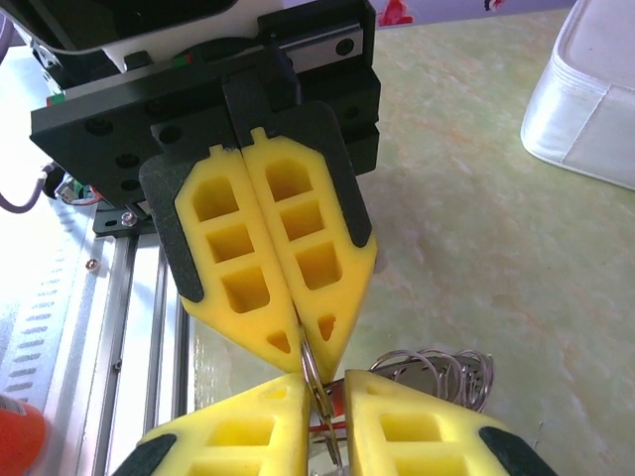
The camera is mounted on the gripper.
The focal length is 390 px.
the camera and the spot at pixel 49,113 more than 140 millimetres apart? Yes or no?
no
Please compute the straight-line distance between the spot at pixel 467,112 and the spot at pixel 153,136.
416 millimetres
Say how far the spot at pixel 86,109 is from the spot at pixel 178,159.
30 millimetres
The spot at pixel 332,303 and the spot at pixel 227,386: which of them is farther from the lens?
the spot at pixel 227,386
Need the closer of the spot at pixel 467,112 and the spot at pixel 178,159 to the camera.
the spot at pixel 178,159
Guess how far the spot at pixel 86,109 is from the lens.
103 millimetres
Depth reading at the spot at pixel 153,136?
112 millimetres
